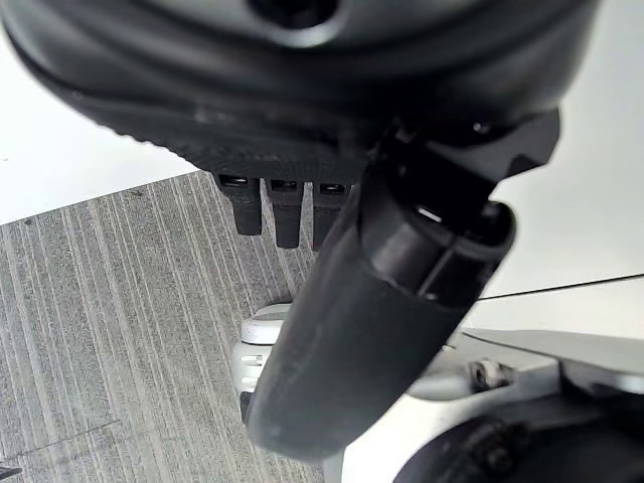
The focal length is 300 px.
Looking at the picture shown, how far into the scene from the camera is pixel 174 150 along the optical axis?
0.07m

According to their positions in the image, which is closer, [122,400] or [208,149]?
[208,149]

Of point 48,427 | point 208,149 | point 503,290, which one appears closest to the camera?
point 208,149

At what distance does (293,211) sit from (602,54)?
249mm

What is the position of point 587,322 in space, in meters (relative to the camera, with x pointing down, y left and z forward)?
(0.071, -0.259, 0.314)

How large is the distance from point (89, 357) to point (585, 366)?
29.33 inches

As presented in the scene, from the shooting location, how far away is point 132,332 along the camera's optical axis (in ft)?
1.93

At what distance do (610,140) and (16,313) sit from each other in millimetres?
910

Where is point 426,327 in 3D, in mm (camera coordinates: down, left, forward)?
(13, -17, 56)

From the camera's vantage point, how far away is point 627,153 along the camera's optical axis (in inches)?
8.65

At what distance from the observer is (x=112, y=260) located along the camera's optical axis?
60.9cm

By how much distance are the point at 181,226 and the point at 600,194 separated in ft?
2.14

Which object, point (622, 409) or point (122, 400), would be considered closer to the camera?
point (622, 409)

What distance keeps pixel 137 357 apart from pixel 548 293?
678 millimetres

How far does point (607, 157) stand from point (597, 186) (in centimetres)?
2.6

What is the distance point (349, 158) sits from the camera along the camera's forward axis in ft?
0.20

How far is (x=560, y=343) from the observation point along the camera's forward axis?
8.5 centimetres

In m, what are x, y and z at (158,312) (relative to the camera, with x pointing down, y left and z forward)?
(0.115, 0.343, 0.598)

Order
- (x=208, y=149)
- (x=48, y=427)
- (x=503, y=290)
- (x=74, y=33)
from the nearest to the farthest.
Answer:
(x=74, y=33) < (x=208, y=149) < (x=503, y=290) < (x=48, y=427)

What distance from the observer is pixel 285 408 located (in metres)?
0.07

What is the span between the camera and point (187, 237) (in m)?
0.63

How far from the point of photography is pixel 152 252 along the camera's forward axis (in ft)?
2.02
